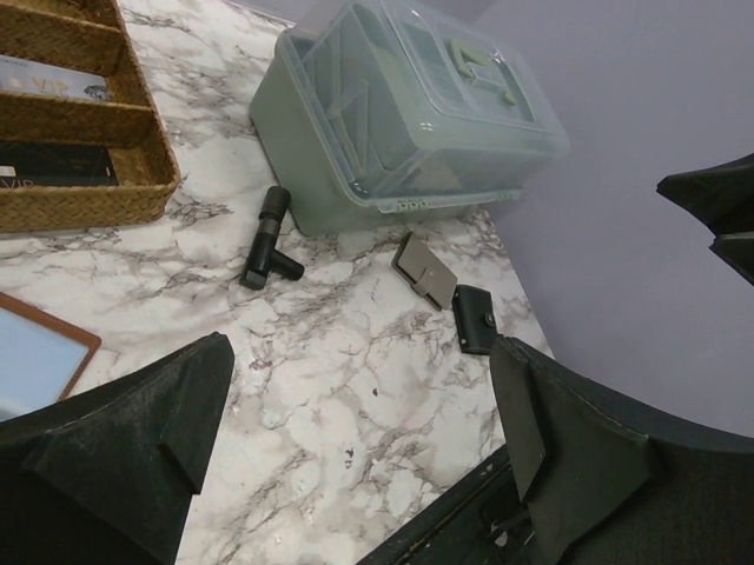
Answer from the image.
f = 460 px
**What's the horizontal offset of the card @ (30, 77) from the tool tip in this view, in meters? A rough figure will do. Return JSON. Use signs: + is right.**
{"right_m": -0.30}

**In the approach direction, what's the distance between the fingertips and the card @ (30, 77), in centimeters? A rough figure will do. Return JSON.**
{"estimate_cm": 32}

